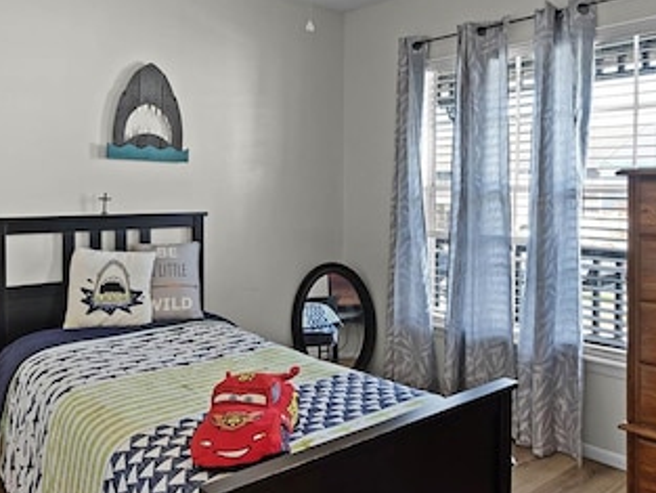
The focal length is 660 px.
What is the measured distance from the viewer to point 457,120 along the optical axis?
377 centimetres

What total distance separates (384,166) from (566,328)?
1603mm

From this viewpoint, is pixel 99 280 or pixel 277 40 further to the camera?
pixel 277 40

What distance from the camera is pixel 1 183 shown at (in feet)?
10.3

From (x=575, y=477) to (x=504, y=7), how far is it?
95.8 inches

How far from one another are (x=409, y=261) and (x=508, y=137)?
1.00 m

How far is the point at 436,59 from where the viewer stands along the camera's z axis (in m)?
3.98

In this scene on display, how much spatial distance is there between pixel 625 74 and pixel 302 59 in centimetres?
204

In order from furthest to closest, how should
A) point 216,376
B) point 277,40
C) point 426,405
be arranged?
point 277,40, point 216,376, point 426,405

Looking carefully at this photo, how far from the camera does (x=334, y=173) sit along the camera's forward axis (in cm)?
460

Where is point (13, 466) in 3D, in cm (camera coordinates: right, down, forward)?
(-130, 90, 281)

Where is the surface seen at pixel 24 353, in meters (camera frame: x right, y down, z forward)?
(-1.34, 0.46, 2.96)

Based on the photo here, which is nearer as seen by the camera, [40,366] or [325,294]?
[40,366]

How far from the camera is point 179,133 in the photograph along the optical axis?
3712 mm

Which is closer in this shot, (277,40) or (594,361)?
(594,361)

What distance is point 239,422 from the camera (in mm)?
1850

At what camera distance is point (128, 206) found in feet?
11.7

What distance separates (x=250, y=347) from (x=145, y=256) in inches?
30.6

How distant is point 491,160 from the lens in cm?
364

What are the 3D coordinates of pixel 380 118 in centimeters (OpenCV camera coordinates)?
(35, -86, 435)

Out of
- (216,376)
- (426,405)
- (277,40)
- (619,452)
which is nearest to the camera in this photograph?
(426,405)

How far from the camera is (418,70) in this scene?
13.2 feet

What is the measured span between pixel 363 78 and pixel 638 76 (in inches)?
73.1
